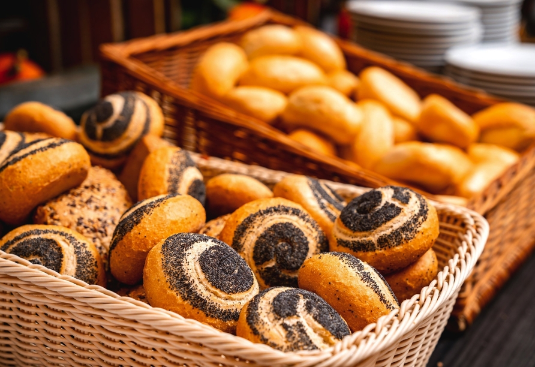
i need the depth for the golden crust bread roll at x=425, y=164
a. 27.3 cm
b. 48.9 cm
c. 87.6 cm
c

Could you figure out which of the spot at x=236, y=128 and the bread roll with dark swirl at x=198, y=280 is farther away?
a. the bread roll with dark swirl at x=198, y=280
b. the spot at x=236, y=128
b

